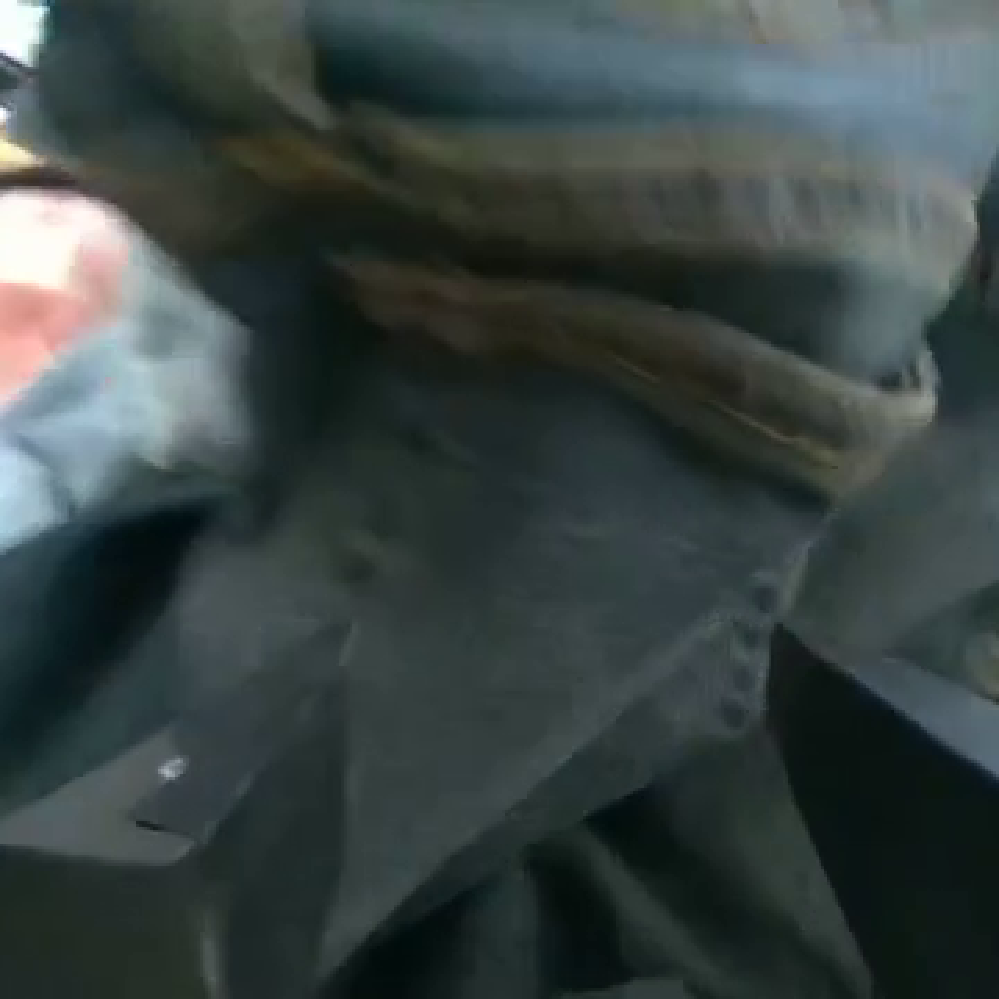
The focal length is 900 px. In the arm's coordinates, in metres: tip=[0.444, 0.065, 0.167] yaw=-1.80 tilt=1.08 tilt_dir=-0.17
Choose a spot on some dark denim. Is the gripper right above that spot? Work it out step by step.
Dark denim: pixel (609, 212)
Where the gripper would land: (605, 978)
Error right in the picture ≈ 0.008 m
Error up in the picture ≈ 0.042 m
Picture right, in the arm's axes = (cos(yaw), sin(yaw)) = (cos(-1.80), sin(-1.80)) = (-0.227, -0.974)
Picture up, in the arm's axes = (-sin(yaw), cos(yaw)) = (0.974, -0.227)
Move = error right × picture right + error up × picture up = 0.008 × (-0.227, -0.974) + 0.042 × (0.974, -0.227) = (0.039, -0.017) m
New position = tip + move = (0.444, 0.065) + (0.039, -0.017) = (0.483, 0.048) m
Length of the move = √(0.039² + (-0.017)²) = 0.043 m
Lined up (within 0.02 m)? 0.043 ≥ 0.02, so no
